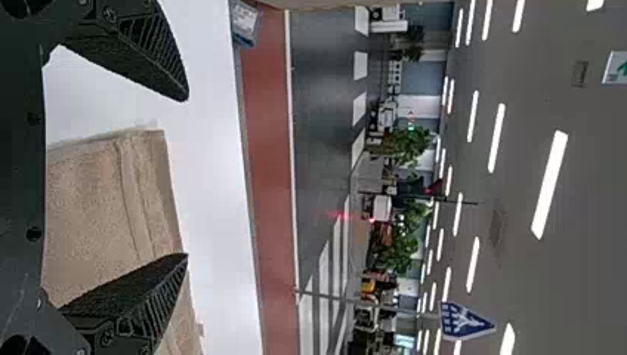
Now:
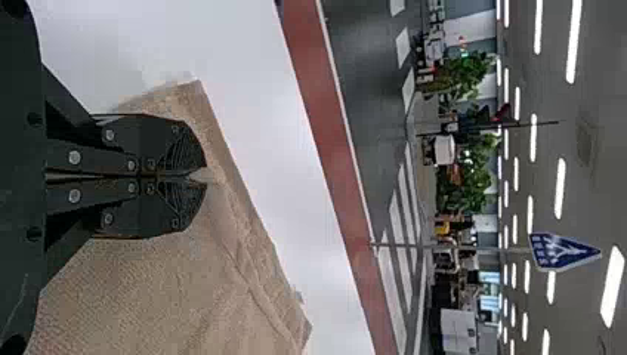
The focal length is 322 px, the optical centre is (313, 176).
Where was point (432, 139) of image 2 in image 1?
[372, 196]
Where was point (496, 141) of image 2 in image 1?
[427, 211]
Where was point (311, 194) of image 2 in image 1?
[232, 226]
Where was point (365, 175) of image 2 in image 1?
[302, 220]
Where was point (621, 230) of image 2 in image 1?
[520, 309]
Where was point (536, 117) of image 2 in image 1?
[462, 196]
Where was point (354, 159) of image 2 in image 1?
[293, 202]
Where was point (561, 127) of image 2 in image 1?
[479, 209]
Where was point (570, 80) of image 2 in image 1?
[490, 170]
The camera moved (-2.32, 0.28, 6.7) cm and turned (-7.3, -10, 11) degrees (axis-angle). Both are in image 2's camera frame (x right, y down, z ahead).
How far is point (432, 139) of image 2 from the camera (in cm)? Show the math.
In image 1: (372, 196)
Lens distortion: small
Corrected for the turn = (372, 196) rotated by (7.3, 10, -11) degrees = (431, 137)
Shift in y = 137 - 139 = -2 px, too small to triangulate
Depth ~ 735.5 cm
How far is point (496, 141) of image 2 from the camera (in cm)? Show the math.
In image 1: (427, 211)
Lens distortion: small
Corrected for the turn = (427, 211) rotated by (7.3, 10, -11) degrees = (496, 141)
Shift in x = 496 - 496 = 0 px, too small to triangulate
Depth ~ 1153.4 cm
